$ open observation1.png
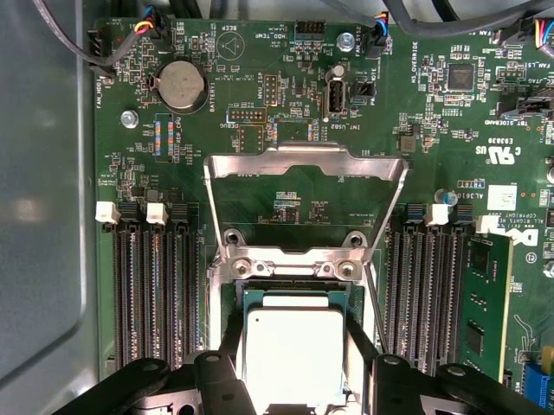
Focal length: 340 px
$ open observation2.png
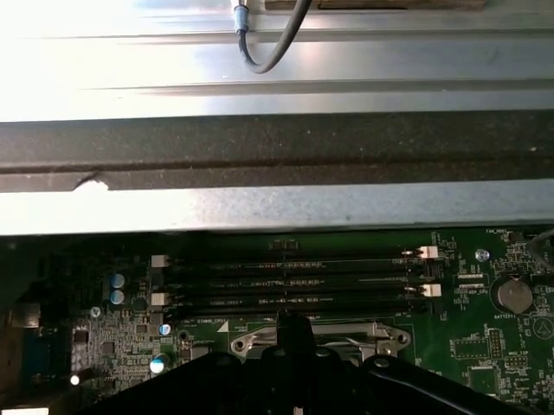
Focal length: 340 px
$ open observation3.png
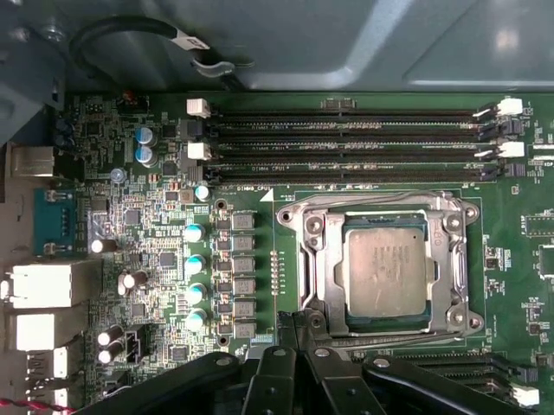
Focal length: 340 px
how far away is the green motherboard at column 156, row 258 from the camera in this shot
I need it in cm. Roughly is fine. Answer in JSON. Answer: {"answer_cm": 17}
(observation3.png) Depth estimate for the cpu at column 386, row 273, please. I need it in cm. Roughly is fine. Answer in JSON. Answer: {"answer_cm": 17}
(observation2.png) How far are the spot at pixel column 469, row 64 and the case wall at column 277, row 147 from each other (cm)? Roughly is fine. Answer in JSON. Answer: {"answer_cm": 26}
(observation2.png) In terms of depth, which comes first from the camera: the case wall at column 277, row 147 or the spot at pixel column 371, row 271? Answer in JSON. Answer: {"answer": "case wall at column 277, row 147"}
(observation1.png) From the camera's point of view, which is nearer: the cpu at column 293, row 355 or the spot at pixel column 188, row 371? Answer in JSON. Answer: {"answer": "spot at pixel column 188, row 371"}
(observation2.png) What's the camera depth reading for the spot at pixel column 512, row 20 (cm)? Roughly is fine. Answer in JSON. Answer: {"answer_cm": 25}
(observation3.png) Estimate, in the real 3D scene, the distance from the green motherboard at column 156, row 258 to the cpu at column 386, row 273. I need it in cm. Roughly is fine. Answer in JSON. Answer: {"answer_cm": 11}
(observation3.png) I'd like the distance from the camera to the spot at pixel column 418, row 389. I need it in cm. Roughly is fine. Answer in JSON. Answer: {"answer_cm": 9}
